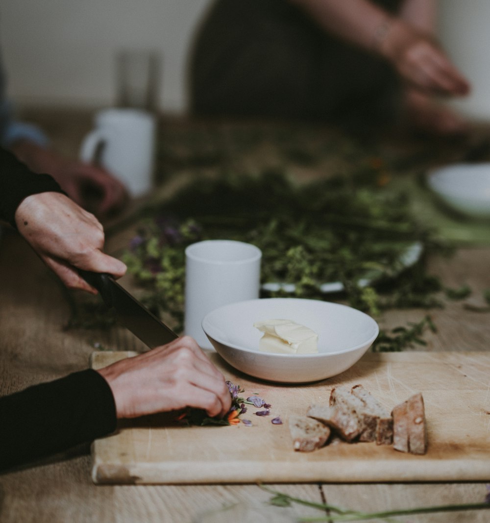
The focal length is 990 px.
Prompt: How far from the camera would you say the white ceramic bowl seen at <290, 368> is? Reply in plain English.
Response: Roughly 97.5 cm from the viewpoint.

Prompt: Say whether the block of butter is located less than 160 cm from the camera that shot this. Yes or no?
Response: Yes.

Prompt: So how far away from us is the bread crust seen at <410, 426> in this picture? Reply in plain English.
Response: Roughly 90.4 cm.

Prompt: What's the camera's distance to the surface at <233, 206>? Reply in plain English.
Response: Maybe 143.5 cm.

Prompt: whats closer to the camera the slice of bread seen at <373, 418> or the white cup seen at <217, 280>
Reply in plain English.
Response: Going with the slice of bread.

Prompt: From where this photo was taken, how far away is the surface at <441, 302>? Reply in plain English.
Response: Approximately 131.3 cm.

